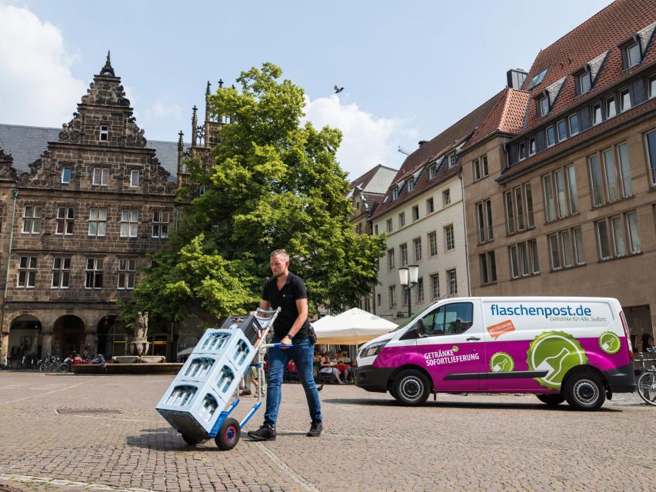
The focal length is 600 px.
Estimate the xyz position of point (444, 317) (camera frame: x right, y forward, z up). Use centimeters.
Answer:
(232, 1198, -142)

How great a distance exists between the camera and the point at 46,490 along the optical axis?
4079 millimetres

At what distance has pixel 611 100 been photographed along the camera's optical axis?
26.2 metres

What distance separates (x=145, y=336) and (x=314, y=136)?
1315cm

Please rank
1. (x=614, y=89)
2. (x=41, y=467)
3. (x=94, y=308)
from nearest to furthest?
(x=41, y=467), (x=614, y=89), (x=94, y=308)

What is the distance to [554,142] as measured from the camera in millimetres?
29563

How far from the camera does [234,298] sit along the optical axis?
998 inches

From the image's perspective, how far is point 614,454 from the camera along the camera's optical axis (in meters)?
5.99

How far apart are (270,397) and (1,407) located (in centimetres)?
642

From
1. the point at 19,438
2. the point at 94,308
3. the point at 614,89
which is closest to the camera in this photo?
the point at 19,438

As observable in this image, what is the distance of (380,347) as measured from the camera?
39.6 ft

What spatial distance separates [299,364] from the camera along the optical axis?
21.7ft

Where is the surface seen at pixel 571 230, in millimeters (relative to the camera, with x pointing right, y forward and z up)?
(11183, 27641, 726)

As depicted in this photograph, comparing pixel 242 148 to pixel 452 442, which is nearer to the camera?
pixel 452 442

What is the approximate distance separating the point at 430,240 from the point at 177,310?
729 inches

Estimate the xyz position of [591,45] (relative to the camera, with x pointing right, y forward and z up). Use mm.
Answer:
(13689, 31181, 10399)

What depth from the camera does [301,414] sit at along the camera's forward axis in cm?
952

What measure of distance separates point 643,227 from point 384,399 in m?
15.7

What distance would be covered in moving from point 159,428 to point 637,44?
26514 millimetres

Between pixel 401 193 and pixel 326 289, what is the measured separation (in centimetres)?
1893

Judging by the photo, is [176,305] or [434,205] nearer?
[176,305]

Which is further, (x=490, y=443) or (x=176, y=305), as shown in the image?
(x=176, y=305)

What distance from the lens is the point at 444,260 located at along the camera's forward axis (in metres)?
37.6
